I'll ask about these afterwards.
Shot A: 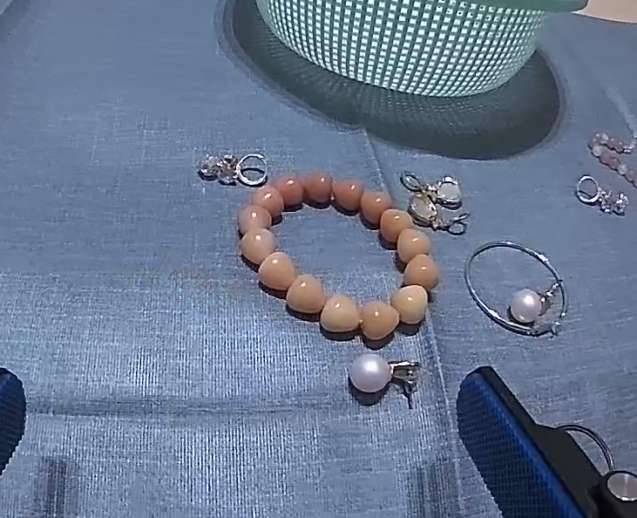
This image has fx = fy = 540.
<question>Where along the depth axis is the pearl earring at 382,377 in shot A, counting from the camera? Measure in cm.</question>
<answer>roughly 16 centimetres</answer>
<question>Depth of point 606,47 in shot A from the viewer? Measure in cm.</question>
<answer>roughly 36 centimetres</answer>
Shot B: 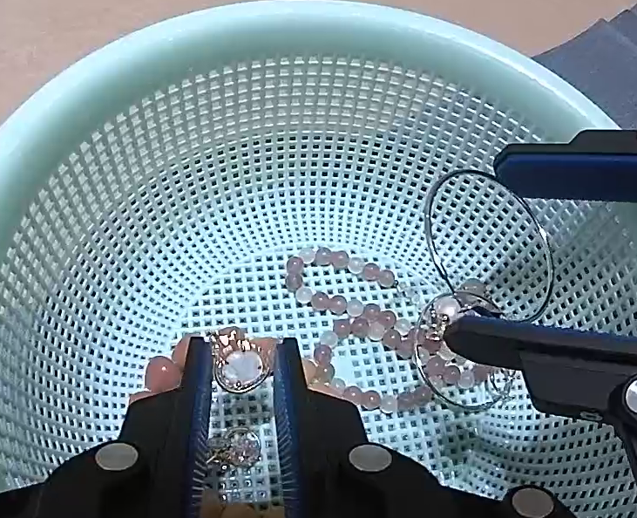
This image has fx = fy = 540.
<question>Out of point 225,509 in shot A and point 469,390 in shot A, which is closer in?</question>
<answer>point 469,390 in shot A</answer>
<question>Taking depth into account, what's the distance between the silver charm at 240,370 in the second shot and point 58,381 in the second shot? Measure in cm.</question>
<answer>roughly 6 centimetres</answer>
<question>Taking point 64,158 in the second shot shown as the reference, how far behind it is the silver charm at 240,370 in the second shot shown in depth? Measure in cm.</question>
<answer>roughly 3 centimetres</answer>
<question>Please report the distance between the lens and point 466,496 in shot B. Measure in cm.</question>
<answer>roughly 8 centimetres</answer>
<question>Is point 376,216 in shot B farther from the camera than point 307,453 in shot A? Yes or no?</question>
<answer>yes</answer>
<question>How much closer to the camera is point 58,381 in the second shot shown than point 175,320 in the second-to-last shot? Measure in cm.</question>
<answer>3 centimetres</answer>
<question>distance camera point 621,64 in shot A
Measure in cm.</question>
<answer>roughly 35 centimetres</answer>
